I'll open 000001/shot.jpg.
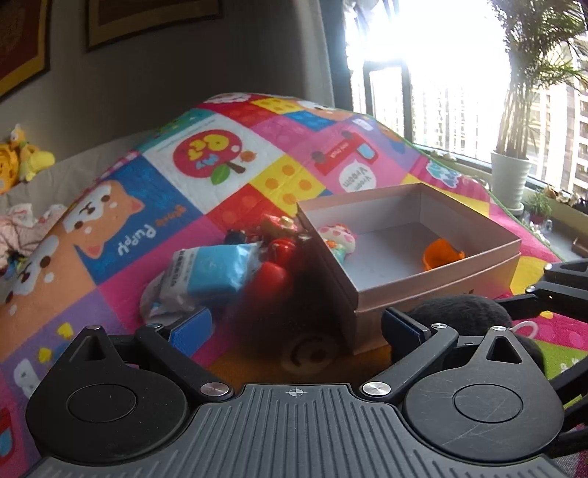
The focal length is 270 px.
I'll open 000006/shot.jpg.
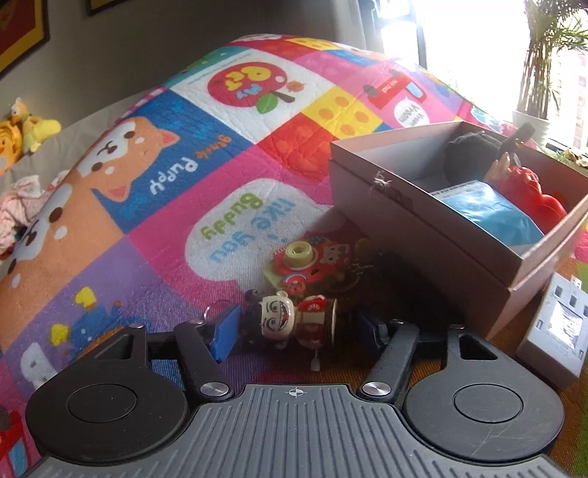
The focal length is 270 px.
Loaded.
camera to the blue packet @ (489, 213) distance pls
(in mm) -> 139 mm
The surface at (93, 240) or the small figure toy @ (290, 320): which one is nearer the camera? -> the small figure toy @ (290, 320)
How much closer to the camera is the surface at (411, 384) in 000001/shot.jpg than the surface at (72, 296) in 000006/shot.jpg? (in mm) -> 124 mm
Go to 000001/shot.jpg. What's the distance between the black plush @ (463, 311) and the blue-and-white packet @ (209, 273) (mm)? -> 226 mm
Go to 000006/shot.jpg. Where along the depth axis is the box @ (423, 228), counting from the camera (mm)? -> 150 mm
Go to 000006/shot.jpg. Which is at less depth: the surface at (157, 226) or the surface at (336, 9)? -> the surface at (157, 226)
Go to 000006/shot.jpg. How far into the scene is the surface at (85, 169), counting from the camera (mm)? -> 261 mm
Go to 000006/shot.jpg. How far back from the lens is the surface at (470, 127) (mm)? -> 275 mm
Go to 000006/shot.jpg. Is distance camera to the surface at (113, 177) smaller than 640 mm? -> yes
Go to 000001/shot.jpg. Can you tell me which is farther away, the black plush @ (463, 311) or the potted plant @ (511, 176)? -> the potted plant
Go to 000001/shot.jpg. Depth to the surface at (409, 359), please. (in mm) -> 72 mm
